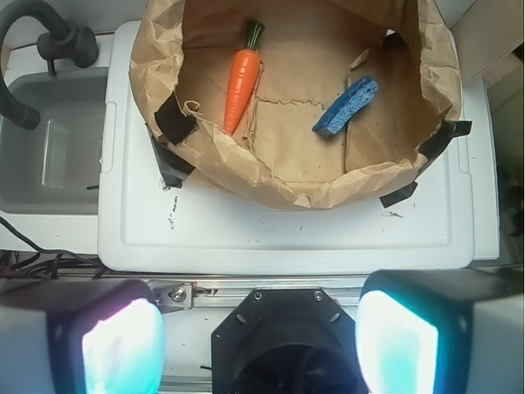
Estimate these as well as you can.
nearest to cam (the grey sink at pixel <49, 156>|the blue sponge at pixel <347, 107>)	blue sponge
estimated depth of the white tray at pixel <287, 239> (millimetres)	287
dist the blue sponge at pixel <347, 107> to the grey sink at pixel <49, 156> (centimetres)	35
